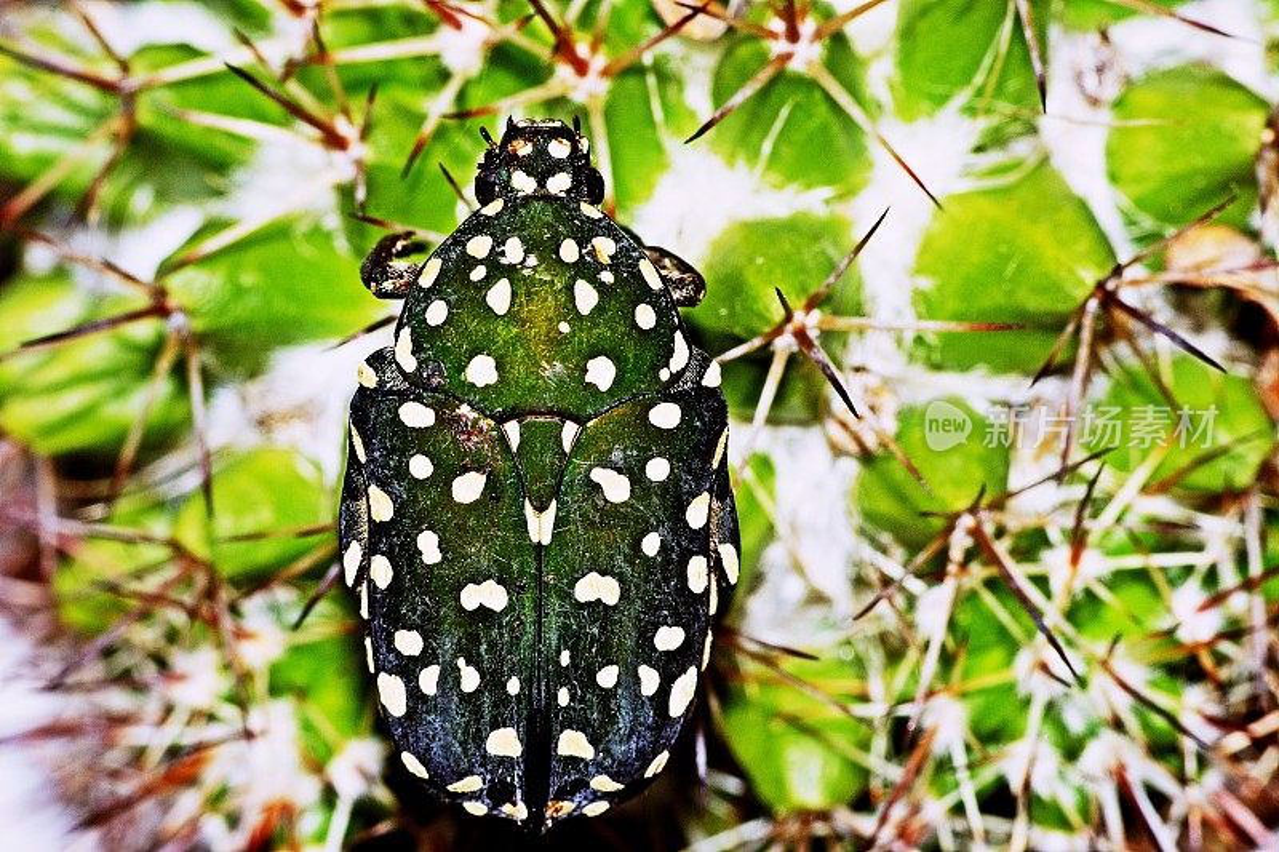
I'm about to grab the dark green beetle shell. How wide is it?
1.3 centimeters
What would a ruler say the dark green beetle shell is, lengthwise?
2.3 centimeters
